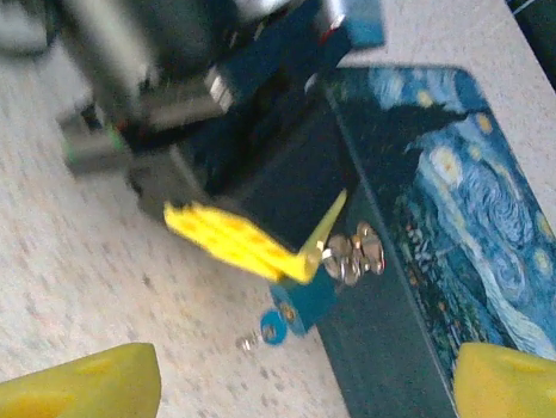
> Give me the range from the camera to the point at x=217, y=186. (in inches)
5.6 in
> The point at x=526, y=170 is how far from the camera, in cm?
42.4 cm
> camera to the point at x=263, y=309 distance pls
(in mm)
238 mm
